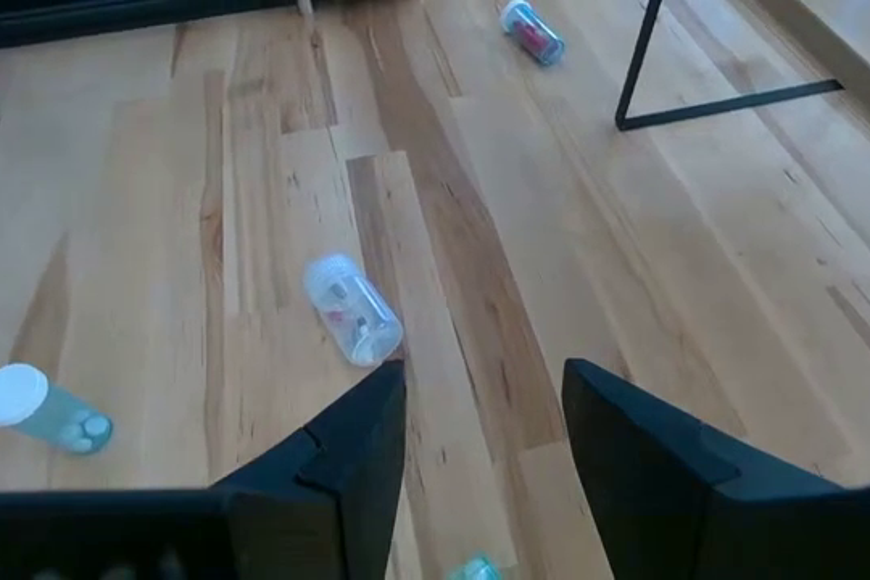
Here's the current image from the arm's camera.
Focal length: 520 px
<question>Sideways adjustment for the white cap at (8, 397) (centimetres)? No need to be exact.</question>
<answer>Left 20 cm.</answer>
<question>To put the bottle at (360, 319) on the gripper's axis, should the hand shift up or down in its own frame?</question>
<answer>Down.</answer>
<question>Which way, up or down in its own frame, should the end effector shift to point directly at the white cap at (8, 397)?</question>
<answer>Down.</answer>
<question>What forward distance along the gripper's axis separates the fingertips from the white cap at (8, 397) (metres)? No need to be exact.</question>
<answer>0.10 m.</answer>
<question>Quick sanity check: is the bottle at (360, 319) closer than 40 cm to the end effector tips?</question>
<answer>Yes.</answer>
